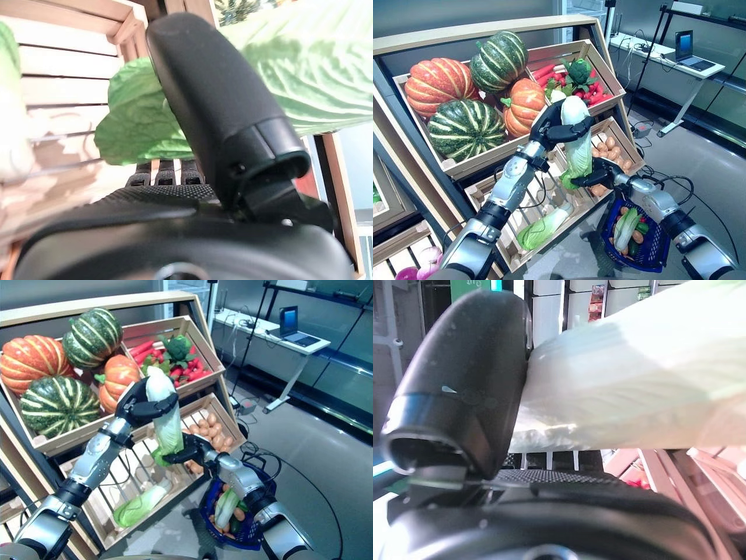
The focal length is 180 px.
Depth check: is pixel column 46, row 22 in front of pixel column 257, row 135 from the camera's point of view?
nope
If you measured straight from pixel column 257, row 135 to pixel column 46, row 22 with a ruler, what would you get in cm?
49.8 cm
